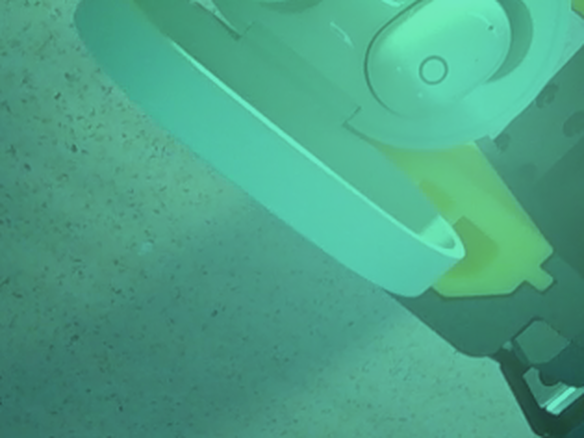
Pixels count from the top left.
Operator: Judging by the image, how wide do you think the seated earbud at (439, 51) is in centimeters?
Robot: I'd say 1.5 centimeters.
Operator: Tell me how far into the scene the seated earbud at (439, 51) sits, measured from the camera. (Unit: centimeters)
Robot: I'd estimate 10.4 centimeters.
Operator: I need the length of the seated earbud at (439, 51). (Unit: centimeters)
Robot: 2.2 centimeters.
